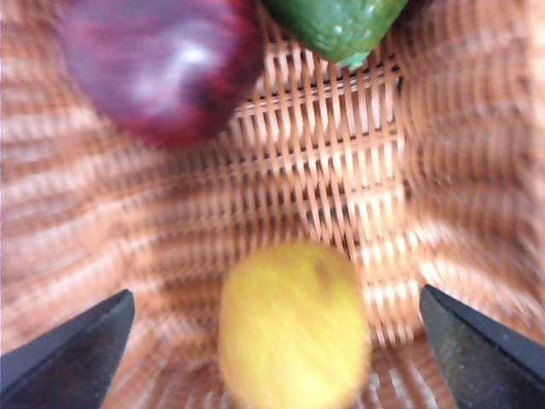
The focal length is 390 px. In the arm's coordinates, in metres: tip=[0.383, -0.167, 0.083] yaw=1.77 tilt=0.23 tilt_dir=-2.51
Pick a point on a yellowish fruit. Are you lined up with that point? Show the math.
Yellowish fruit: at (294, 327)
Spot straight below the gripper: (284, 289)
Offset right in the picture ≈ 0.003 m
Offset up in the picture ≈ -0.013 m
Picture right, in the arm's axes = (cos(yaw), sin(yaw)) = (cos(1.77), sin(1.77)) = (-0.198, 0.980)
Picture up, in the arm's axes = (-sin(yaw), cos(yaw)) = (-0.980, -0.198)
Move = offset right * picture right + offset up * picture up = 0.003 * (-0.198, 0.980) + (-0.013) * (-0.980, -0.198) = (0.012, 0.006) m
New position = tip + move = (0.383, -0.167) + (0.012, 0.006) = (0.395, -0.161) m
Length of the move = sqrt(0.012^2 + 0.006^2) = 0.013 m
Lined up (within 0.02 m)? 0.013 < 0.02, so yes
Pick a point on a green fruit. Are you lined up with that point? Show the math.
Green fruit: at (341, 20)
Spot straight below the gripper: (284, 289)
Offset right in the picture ≈ 0.017 m
Offset up in the picture ≈ 0.083 m
Picture right, in the arm's axes = (cos(yaw), sin(yaw)) = (cos(1.77), sin(1.77)) = (-0.198, 0.980)
Picture up, in the arm's axes = (-sin(yaw), cos(yaw)) = (-0.980, -0.198)
Move = offset right * picture right + offset up * picture up = 0.017 * (-0.198, 0.980) + 0.083 * (-0.980, -0.198) = (-0.085, 0.000) m
New position = tip + move = (0.383, -0.167) + (-0.085, 0.000) = (0.298, -0.167) m
Length of the move = sqrt((-0.085)^2 + 0.000^2) = 0.085 m
Lined up (within 0.02 m)? 0.085 >= 0.02, so no
